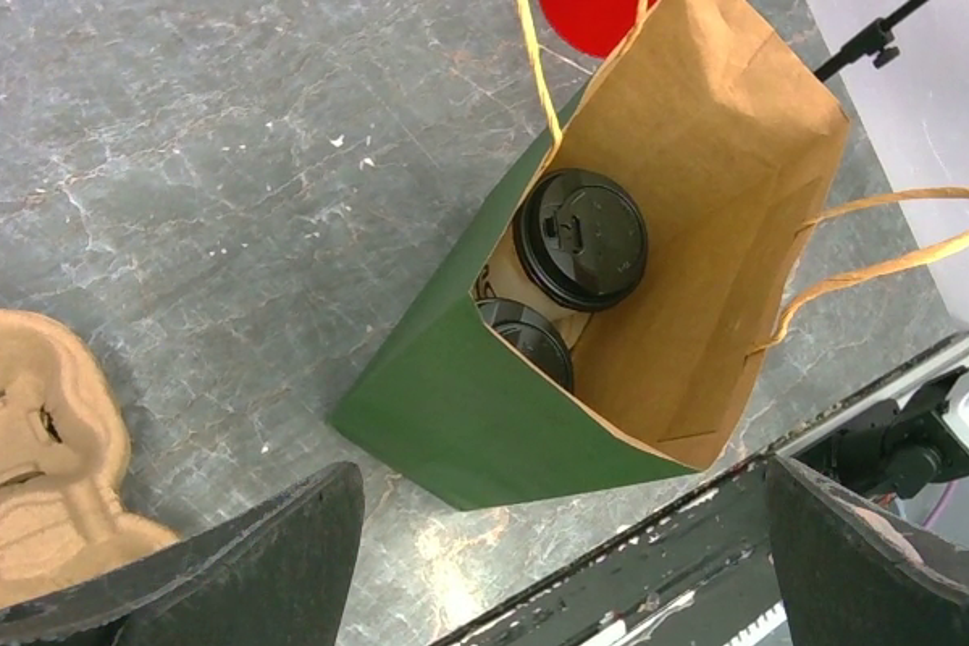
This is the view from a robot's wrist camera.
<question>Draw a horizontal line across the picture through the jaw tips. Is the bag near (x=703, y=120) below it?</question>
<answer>No.</answer>
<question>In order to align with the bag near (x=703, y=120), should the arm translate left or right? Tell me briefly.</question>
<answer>Right, I think.</answer>
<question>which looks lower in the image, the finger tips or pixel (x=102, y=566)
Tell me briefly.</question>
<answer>In the image, pixel (x=102, y=566) appears lower than the finger tips.</answer>
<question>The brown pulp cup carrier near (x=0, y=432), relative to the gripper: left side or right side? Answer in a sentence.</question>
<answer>The answer is left.</answer>
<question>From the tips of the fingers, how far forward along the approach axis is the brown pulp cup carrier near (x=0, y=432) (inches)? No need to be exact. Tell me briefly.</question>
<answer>Approx. 5 in.</answer>
